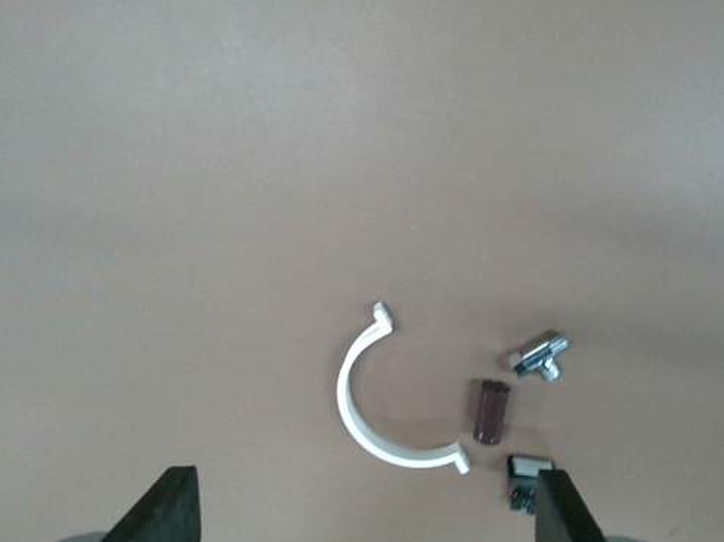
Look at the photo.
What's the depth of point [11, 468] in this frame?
69.0 cm.
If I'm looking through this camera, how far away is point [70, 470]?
68.0 cm.
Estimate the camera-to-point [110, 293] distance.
62.2 cm.
